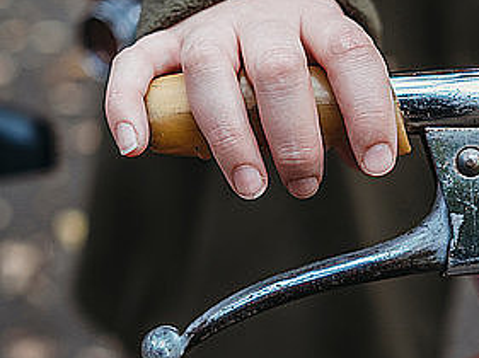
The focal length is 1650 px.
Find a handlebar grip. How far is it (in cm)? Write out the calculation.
Location: (193, 142)
Edges: (149, 115), (401, 118)
Span in the image = √((401 − 149)² + (118 − 115)²) = 252 px
Physical span ≈ 9.0 cm
Depth = focal length × physical span / span in the image = 1650 × 9.0 / 252 = 58.9 cm
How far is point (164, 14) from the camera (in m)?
0.635
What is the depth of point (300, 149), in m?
0.577
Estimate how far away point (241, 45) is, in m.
0.601
